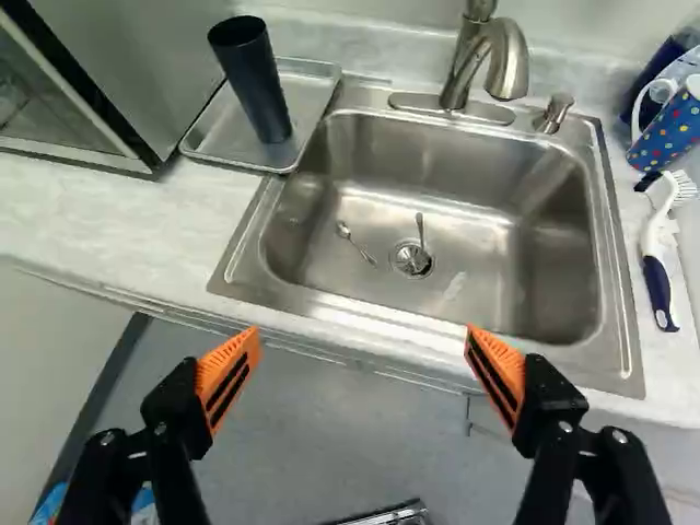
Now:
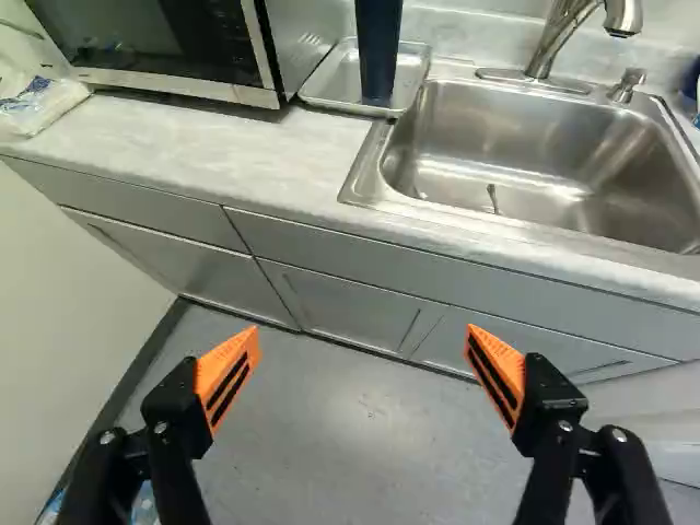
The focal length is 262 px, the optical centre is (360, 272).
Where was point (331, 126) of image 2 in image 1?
[217, 184]
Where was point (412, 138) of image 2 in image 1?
[328, 171]
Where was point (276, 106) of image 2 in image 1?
[148, 171]
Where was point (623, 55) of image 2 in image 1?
[555, 73]
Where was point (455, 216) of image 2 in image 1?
[323, 307]
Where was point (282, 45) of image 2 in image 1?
[137, 111]
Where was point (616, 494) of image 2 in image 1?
on the gripper
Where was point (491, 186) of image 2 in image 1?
[421, 218]
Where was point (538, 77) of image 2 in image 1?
[454, 107]
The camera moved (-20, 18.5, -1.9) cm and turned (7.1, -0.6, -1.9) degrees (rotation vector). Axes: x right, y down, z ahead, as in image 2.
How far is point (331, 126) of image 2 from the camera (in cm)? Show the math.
In image 1: (217, 184)
Lens distortion: small
With the camera's turn undone = (217, 184) rotated by (-7.1, 0.6, 1.9) degrees = (228, 215)
Parallax in x = 228 - 331 = -103 px
Pixels from centre = 228 - 360 = -132 px
Depth = (focal length * move right - pixels from centre * move ahead) / parallax = (262 * (-20) - (-132) * (-1.9)) / (-103) = (-5240 - 250.8) / (-103) = -5490.8 / (-103) = 53.3 cm
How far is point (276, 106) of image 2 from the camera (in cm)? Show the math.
In image 1: (148, 171)
Lens distortion: small
With the camera's turn undone = (148, 171) rotated by (-7.1, 0.6, 1.9) degrees = (164, 201)
Parallax in x = 164 - 276 = -112 px
Pixels from centre = 164 - 360 = -196 px
Depth = (focal length * move right - pixels from centre * move ahead) / parallax = (262 * (-20) - (-196) * (-1.9)) / (-112) = (-5240 - 372.4) / (-112) = -5612.4 / (-112) = 50.1 cm
